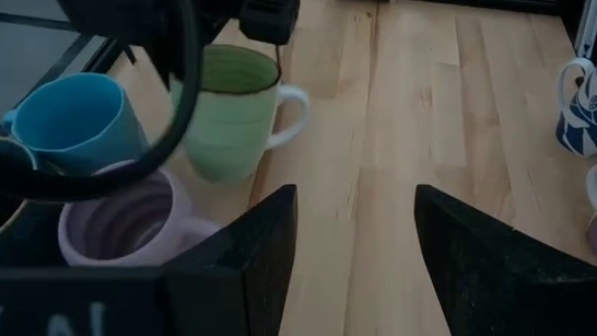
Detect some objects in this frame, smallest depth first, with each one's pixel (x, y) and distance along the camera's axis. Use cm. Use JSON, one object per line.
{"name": "purple mug", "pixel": [149, 221], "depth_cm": 29.3}
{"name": "light blue mug", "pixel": [82, 124], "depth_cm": 34.1}

